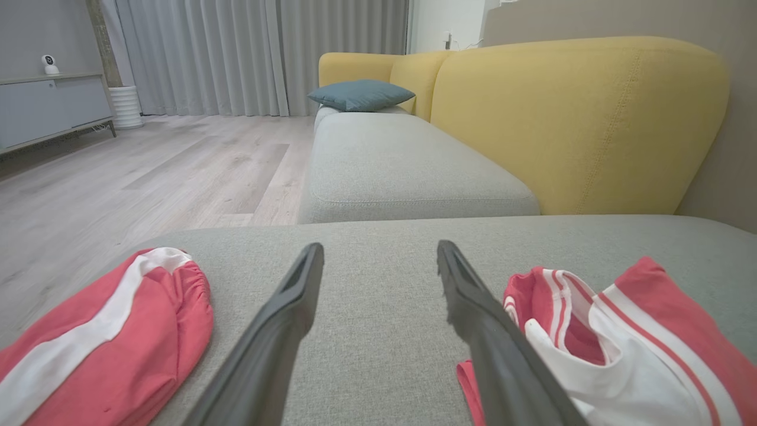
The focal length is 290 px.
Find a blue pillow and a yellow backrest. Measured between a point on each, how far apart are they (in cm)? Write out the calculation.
Blue pillow: pixel (361, 94), depth ≈ 159.5 cm
Yellow backrest: pixel (579, 118), depth ≈ 61.1 cm
Gap in the image plane ≈ 72.6 cm
Depth gap = 159.5 - 61.1 = 98.4 cm
Total distance = √(gap in the image plane² + depth gap²) = √(72.6² + 98.4²) = 122.3 cm
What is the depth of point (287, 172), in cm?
172.1
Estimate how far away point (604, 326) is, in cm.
17.5
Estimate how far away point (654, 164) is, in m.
0.584
